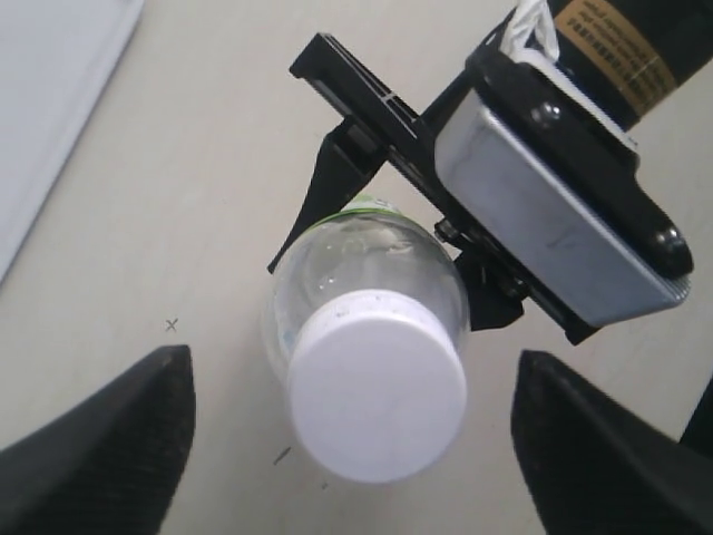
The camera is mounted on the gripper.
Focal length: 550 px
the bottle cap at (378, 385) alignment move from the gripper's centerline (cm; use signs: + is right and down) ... (0, -1)
